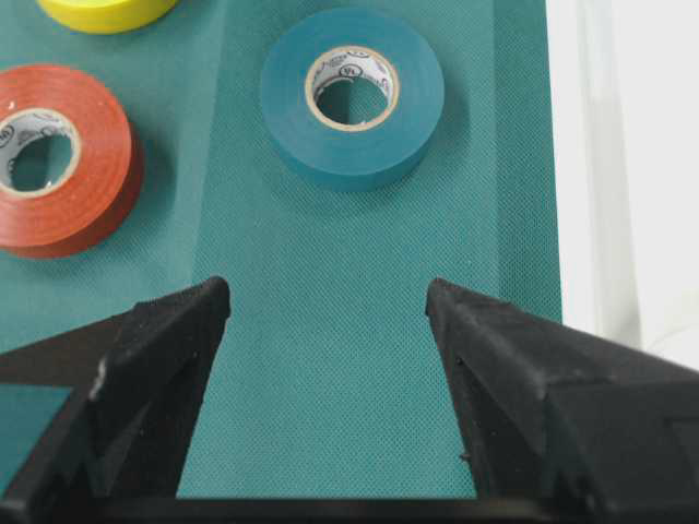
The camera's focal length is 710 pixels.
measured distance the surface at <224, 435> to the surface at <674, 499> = 20.2 centimetres
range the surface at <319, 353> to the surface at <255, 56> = 12.9 centimetres
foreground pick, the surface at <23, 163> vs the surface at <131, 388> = the surface at <131, 388>
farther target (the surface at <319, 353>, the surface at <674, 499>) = the surface at <319, 353>
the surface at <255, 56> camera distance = 30.0 centimetres
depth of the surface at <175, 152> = 28.9 centimetres
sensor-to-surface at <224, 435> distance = 26.1 centimetres
